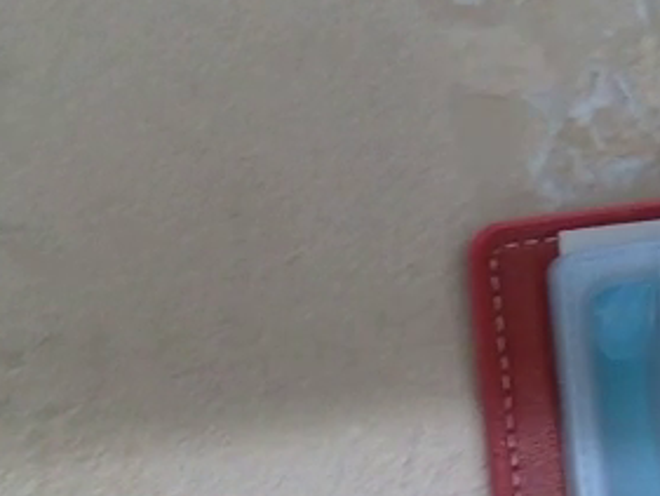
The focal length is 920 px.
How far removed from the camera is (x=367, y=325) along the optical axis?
13.4cm

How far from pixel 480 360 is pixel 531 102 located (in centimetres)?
3.9

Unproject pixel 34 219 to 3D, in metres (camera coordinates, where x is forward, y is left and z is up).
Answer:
(0.126, 0.041, 0.004)

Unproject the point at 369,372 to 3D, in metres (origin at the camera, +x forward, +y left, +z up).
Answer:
(0.135, -0.006, -0.018)

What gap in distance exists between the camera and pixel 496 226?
0.448 ft

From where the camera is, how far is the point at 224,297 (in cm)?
13.1

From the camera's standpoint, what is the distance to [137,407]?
5.11 inches

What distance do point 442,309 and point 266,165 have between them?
0.033 metres

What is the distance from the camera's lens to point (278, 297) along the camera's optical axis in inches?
5.20

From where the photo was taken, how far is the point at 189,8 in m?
0.128

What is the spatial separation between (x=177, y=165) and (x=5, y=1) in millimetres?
32

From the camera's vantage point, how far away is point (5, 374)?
0.127m

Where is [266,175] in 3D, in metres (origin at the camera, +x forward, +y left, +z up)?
(0.131, 0.009, 0.010)

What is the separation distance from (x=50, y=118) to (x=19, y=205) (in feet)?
0.041

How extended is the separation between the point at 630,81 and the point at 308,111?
49mm

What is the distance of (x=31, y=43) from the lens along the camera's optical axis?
0.125 m

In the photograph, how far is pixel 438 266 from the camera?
136mm

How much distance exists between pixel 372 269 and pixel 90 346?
1.64 inches
